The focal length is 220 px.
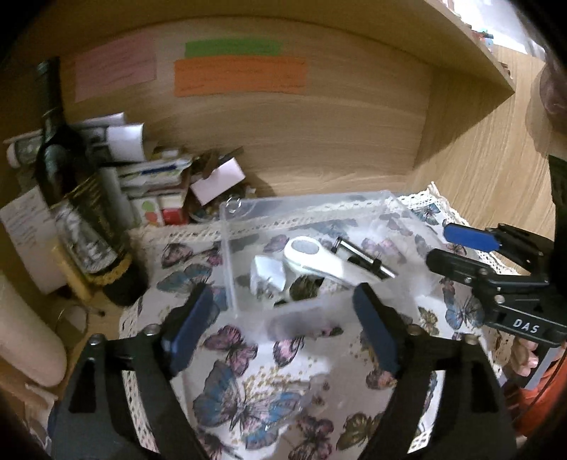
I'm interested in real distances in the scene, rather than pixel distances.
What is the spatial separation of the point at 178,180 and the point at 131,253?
105 mm

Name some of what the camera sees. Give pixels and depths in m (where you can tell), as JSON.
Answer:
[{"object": "metal pen-like rod", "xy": [365, 258], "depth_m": 0.277}, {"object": "dark wine bottle", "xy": [71, 198]}, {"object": "butterfly cloth", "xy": [248, 382], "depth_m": 0.164}, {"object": "clear plastic box", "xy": [227, 255]}, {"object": "small white adapter", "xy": [268, 276], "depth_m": 0.229}]

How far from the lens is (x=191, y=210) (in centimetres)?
28.9

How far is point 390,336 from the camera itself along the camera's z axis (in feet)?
0.23

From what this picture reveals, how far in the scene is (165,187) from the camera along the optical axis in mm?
227

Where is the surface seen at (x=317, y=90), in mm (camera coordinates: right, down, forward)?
(57, -233, 311)

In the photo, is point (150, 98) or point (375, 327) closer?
point (375, 327)

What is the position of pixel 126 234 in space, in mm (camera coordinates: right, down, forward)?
(-190, 6, 215)

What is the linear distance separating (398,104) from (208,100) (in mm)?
372

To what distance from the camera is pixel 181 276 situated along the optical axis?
24.4 centimetres

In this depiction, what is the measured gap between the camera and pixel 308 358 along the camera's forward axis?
0.617 feet

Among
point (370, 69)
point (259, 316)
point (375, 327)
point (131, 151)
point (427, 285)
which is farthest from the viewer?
point (370, 69)

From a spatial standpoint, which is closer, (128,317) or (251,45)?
(128,317)

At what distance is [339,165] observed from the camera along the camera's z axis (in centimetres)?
42.0

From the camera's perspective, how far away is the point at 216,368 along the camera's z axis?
0.17 meters

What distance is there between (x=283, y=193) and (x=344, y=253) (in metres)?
0.18

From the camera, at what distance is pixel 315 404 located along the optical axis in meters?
0.15

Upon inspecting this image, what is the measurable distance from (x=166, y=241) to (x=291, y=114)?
27.8 centimetres
